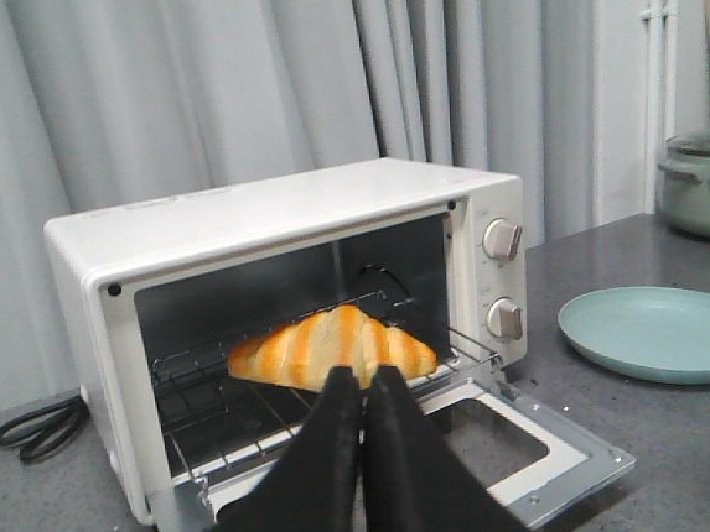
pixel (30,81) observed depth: 59.6 centimetres
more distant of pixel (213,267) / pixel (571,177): pixel (571,177)
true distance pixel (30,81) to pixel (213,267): 35.4 centimetres
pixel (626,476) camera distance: 45.1 centimetres
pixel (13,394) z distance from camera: 63.8 centimetres
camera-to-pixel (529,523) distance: 37.5 centimetres
